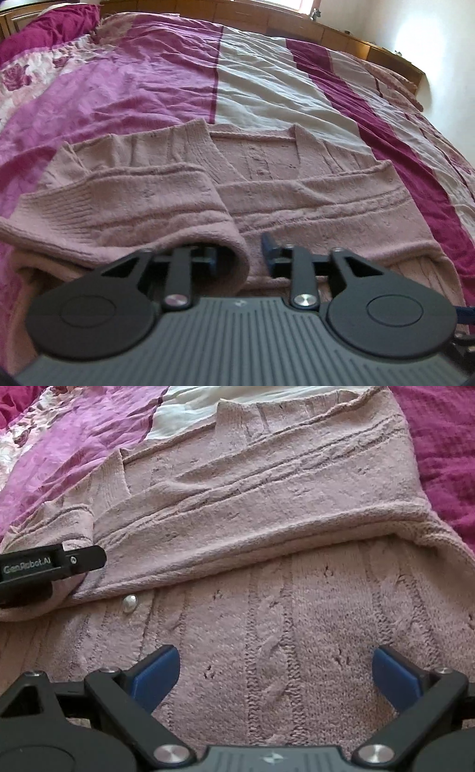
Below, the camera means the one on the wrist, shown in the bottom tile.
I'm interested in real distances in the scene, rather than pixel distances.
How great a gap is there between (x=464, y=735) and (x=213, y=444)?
1.059ft

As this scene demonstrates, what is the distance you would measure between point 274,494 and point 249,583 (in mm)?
70

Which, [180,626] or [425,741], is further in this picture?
[180,626]

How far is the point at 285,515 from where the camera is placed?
221mm

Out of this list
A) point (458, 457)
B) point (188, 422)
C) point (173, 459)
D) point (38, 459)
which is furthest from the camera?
point (38, 459)

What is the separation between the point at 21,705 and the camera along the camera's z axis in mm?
76

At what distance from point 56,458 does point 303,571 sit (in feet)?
1.742

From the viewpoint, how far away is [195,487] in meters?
0.272

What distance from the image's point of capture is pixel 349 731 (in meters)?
0.137

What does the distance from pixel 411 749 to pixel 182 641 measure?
0.536ft

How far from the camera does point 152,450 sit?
0.371 meters

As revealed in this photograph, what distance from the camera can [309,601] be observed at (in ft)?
0.594

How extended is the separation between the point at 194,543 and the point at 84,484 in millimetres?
244

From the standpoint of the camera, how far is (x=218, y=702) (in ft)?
0.553

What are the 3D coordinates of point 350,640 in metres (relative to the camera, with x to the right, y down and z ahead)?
(0.055, 0.030, 0.161)

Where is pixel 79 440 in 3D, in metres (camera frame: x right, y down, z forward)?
(-0.289, -0.242, 0.539)

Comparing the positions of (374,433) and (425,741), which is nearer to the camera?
(425,741)

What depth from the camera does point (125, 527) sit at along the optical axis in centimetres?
28.5

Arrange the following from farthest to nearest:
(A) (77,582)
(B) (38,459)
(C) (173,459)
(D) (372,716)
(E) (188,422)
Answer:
(B) (38,459) → (E) (188,422) → (C) (173,459) → (A) (77,582) → (D) (372,716)

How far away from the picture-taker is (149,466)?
358 mm

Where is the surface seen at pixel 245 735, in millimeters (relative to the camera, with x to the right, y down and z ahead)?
(2, 75, 154)

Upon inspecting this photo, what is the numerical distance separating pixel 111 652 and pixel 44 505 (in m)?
0.295

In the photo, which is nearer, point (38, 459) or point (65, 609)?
point (65, 609)
